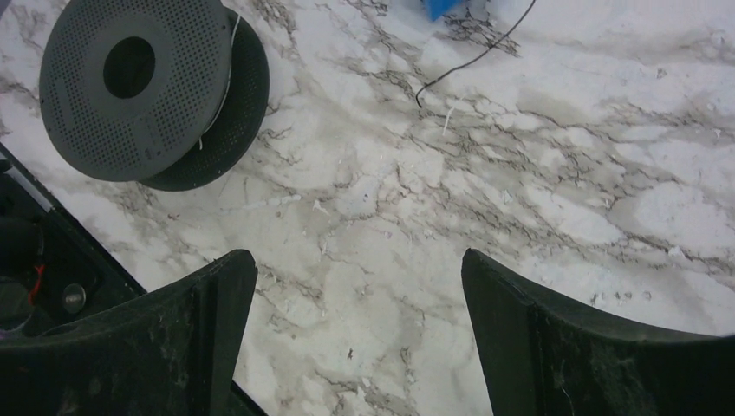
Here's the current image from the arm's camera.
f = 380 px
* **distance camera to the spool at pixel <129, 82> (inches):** 13.1
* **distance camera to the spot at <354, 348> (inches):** 12.5
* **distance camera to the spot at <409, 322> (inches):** 12.2
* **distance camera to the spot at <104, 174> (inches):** 12.4
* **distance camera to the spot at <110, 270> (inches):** 15.2
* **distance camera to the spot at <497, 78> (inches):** 12.2
